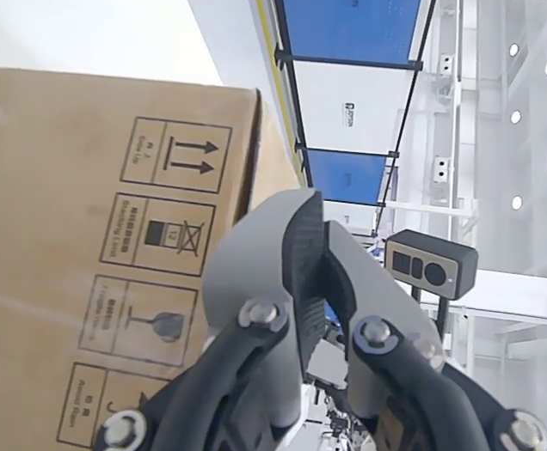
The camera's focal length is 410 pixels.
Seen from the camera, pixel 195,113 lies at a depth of 20.8 cm.
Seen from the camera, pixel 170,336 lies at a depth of 18.3 cm.
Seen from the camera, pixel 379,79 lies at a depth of 327.3 cm.
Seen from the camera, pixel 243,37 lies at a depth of 252.3 cm.
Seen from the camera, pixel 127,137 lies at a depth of 21.1 cm.
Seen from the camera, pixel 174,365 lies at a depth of 17.9 cm.
